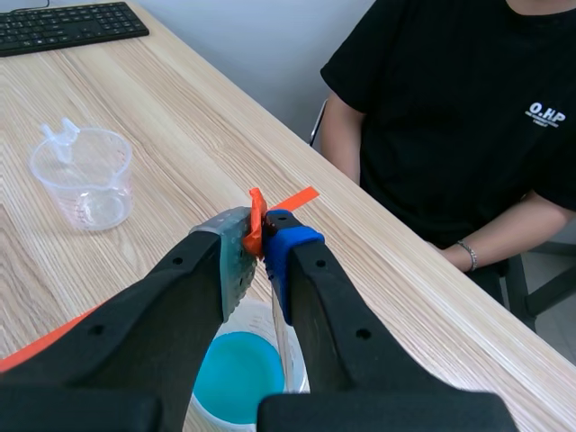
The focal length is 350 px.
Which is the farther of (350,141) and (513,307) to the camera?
(513,307)

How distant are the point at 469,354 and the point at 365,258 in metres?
0.16

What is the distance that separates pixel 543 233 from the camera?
0.61m

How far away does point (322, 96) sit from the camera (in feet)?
3.12

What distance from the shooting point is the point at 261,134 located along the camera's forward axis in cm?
56.4

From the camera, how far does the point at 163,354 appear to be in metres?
0.08

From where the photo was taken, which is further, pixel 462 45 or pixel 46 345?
pixel 462 45

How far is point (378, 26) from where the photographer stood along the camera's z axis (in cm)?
59.1

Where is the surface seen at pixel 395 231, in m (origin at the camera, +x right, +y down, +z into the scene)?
(0.140, 0.023, 0.483)

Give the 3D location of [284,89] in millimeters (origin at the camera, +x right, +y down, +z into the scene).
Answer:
(-23, -334, 938)

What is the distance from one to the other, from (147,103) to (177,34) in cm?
35.5

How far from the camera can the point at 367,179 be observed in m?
0.70

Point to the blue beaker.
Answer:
[236,373]

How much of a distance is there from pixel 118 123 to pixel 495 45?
0.57m

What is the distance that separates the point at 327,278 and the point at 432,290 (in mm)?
395

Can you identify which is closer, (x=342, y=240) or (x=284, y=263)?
(x=284, y=263)

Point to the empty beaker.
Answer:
(83, 175)

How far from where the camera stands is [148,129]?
1.724 ft

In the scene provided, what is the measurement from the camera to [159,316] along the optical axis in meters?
0.07
